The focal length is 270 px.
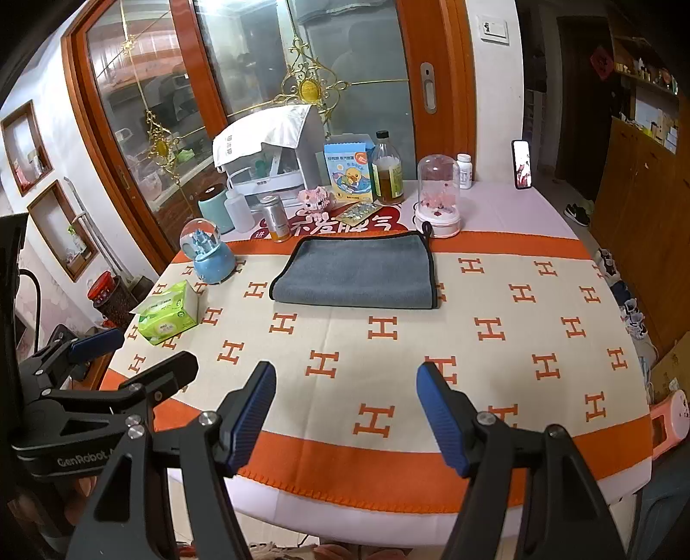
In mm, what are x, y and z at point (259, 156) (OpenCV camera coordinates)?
(-258, -419, 678)

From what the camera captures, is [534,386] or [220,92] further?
[220,92]

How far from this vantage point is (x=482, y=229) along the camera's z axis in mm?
539

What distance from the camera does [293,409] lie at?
343mm

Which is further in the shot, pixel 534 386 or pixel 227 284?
pixel 227 284

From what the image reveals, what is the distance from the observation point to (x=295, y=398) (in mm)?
355

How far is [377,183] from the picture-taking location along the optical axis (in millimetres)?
631

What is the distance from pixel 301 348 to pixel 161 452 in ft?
1.15

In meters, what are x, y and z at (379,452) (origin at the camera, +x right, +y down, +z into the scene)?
(0.041, 0.194, 0.285)

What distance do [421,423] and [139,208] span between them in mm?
1535

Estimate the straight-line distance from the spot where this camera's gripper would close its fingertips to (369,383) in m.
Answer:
0.24

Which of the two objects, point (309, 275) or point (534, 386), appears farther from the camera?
point (309, 275)

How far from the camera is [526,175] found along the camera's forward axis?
628 millimetres

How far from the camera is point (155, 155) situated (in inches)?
32.04

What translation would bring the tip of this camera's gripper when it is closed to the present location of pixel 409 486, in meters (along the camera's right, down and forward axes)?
(0.074, 0.190, 0.118)

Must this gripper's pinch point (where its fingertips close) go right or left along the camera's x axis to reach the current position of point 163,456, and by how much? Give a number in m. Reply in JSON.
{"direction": "left", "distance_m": 0.066}

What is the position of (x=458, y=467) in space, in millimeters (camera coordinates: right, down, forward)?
(38, 58, 70)

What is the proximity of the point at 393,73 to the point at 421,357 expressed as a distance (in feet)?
2.46

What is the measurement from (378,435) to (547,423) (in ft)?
0.79

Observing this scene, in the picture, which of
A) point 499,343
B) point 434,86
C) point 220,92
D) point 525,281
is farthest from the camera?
point 220,92

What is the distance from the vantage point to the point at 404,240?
52.0 centimetres

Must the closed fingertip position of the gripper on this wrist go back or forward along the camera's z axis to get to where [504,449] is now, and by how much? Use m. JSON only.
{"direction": "back", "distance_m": 0.067}

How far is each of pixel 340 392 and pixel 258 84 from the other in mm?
893

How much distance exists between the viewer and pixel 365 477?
26.6 centimetres

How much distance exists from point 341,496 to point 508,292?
1.371 ft

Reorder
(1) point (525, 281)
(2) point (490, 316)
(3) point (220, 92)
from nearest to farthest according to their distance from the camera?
(2) point (490, 316), (1) point (525, 281), (3) point (220, 92)

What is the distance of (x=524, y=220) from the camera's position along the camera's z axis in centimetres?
54.3
